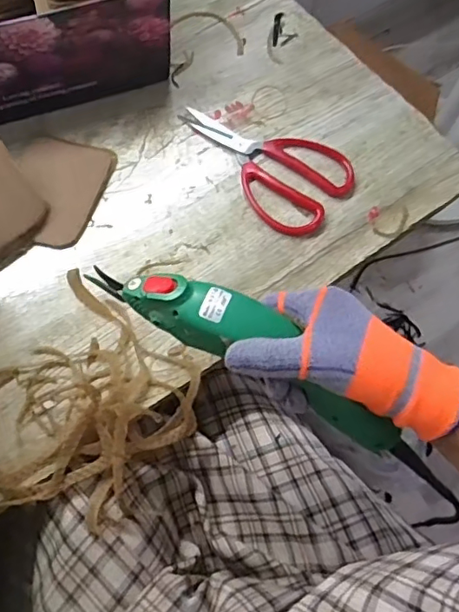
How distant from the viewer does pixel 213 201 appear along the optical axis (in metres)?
0.548

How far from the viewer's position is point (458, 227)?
1.216m

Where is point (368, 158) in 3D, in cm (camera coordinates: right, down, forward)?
(14.6, -15.6, 58.5)

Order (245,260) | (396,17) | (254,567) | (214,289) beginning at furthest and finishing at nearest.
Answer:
(396,17) > (245,260) > (254,567) > (214,289)

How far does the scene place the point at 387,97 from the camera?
61.9 centimetres

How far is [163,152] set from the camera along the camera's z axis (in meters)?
0.572

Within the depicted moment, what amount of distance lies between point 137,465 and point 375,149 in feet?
1.297

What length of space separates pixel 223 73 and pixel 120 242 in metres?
0.253

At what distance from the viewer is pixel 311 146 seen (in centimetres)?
57.6

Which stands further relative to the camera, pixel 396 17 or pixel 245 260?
pixel 396 17

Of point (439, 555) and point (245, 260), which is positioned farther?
point (245, 260)

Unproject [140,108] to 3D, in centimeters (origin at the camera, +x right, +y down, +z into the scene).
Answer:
(-9.8, -21.5, 59.3)

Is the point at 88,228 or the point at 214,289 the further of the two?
the point at 88,228

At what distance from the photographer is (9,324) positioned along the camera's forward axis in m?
0.484

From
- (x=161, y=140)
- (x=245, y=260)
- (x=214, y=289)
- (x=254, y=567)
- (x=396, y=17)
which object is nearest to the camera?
(x=214, y=289)

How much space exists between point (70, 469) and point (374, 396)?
0.237 metres

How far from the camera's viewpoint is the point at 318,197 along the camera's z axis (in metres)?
0.556

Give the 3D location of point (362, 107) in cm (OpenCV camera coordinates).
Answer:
(14.6, -22.0, 60.9)

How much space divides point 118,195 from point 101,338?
5.92 inches

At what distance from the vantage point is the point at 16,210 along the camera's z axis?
50.1cm

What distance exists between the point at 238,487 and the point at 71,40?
16.90 inches

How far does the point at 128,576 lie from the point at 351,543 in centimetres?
17.9

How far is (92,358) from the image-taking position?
1.552ft
